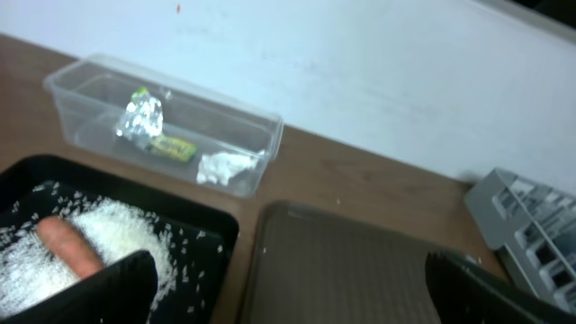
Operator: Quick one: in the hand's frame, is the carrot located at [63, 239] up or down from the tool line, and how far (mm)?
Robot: You'd move 134 mm down.
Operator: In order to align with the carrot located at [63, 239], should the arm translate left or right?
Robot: Easy: left.
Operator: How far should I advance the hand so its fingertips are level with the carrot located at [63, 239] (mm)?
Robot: 166 mm more.
